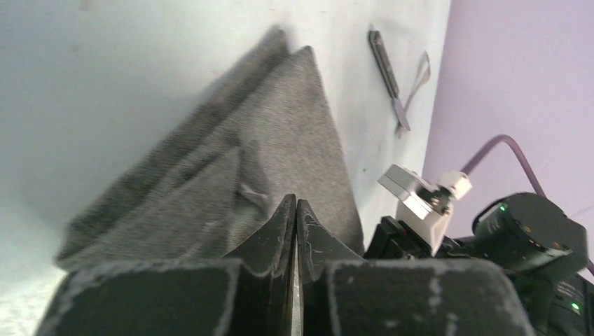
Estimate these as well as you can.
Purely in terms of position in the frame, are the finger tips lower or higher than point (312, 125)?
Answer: lower
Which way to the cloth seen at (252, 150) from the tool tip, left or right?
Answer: left
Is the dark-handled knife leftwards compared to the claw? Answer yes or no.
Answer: no
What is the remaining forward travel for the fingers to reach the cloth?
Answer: 3.2 cm
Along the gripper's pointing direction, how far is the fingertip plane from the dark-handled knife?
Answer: 19.8 cm
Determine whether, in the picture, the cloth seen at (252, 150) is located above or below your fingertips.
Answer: above
